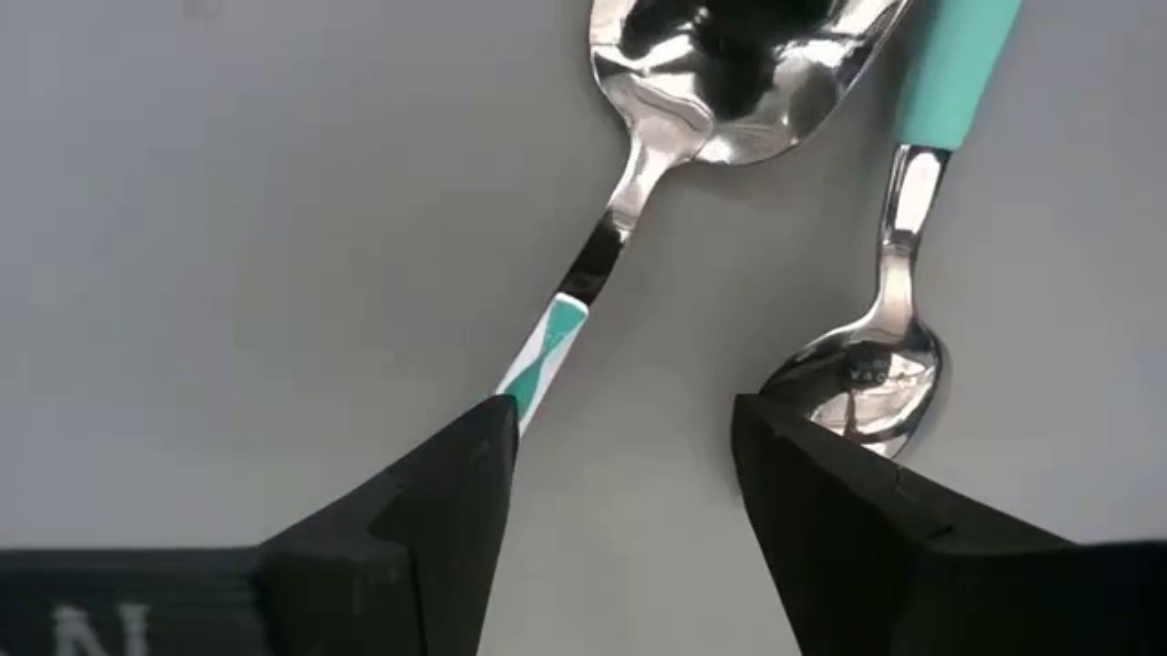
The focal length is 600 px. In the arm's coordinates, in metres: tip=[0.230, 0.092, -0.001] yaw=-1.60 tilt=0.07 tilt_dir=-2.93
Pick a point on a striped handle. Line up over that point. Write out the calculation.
Striped handle: pixel (529, 381)
Where the gripper would land: (633, 400)
Offset right in the picture ≈ -0.019 m
Offset up in the picture ≈ 0.005 m
Picture right, in the arm's axes = (cos(yaw), sin(yaw)) = (cos(-1.60), sin(-1.60)) = (-0.029, -1.000)
Picture up, in the arm's axes = (-sin(yaw), cos(yaw)) = (1.000, -0.029)
Move = offset right × picture right + offset up × picture up = -0.019 × (-0.029, -1.000) + 0.005 × (1.000, -0.029) = (0.006, 0.019) m
Goal = tip + move = (0.230, 0.092) + (0.006, 0.019) = (0.236, 0.111) m
Distance to move = √(0.006² + 0.019²) = 0.01992 m
Lined up before moving (within 0.02 m)? 0.01992 < 0.02, so yes
